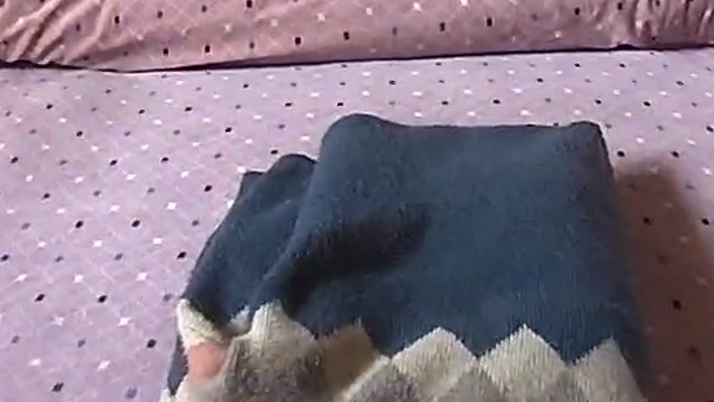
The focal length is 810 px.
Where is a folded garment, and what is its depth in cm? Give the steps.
Pixel: (417, 320)
Endpoints: (176, 304), (638, 309)
Size in pixels = √((638 - 176)² + (309 - 304)²) = 462 px
True size ≈ 26.4 cm
Distance = focal length · true size / size in pixels = 810 · 26.4 / 462 = 46.3 cm
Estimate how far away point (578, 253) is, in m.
0.462
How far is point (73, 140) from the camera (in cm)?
78.4
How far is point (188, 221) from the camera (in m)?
0.660
